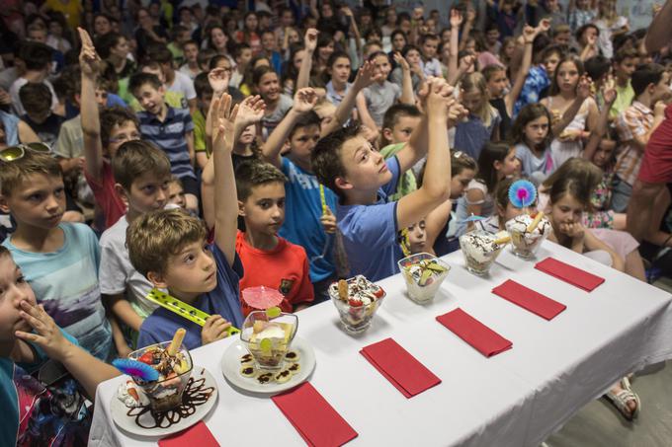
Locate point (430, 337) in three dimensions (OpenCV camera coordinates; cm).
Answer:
(27, 32, 128)

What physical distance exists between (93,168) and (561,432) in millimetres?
2549

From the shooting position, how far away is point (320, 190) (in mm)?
2455

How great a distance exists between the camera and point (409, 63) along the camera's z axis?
17.0ft

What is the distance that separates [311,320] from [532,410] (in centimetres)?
63

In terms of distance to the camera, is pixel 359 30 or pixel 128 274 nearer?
pixel 128 274

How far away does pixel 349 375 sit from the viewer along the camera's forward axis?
1.15m

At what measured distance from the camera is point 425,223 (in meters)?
2.25

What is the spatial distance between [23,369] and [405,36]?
6.49 metres

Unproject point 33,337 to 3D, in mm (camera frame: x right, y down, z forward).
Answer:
(-769, 291, 1147)

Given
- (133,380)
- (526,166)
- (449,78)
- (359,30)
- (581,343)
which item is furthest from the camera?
(359,30)

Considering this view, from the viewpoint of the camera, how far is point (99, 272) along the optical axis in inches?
73.9

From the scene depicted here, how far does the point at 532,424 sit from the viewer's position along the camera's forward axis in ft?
3.80

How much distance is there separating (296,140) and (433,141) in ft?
3.91

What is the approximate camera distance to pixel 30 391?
49.6 inches

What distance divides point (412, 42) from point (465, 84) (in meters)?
4.21

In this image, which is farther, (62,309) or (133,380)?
(62,309)

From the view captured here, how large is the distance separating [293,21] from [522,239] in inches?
282

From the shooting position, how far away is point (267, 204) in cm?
194

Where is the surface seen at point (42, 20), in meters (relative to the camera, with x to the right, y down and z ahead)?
(-3.90, -2.71, 6.02)

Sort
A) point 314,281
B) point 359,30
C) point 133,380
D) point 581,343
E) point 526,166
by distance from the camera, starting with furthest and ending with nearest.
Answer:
point 359,30
point 526,166
point 314,281
point 581,343
point 133,380

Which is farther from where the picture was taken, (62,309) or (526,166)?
(526,166)

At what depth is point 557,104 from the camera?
13.2 ft
